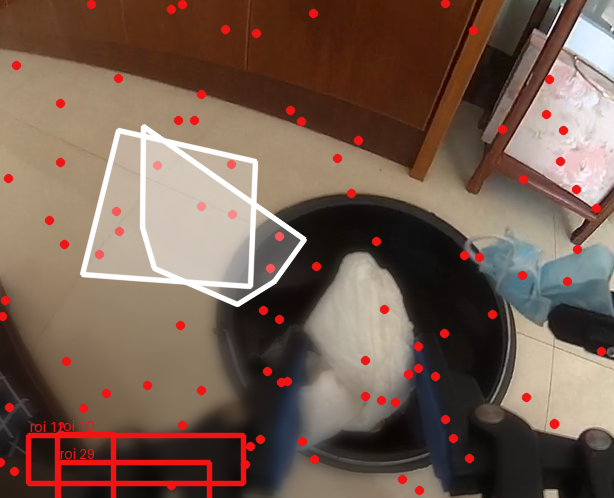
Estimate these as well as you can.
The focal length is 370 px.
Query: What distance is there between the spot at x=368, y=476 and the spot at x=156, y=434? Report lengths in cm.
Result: 27.9 cm.
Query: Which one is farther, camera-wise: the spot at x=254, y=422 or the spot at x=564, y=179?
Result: The spot at x=564, y=179.
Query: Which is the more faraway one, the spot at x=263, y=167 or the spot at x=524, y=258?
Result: The spot at x=263, y=167.
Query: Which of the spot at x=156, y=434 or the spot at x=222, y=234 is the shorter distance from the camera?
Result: The spot at x=156, y=434.
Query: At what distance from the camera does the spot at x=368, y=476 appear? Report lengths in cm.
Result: 40.8 cm.
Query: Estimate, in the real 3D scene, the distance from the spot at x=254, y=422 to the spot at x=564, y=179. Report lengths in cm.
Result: 76.6 cm.
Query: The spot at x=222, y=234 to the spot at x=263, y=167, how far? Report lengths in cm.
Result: 16.9 cm.
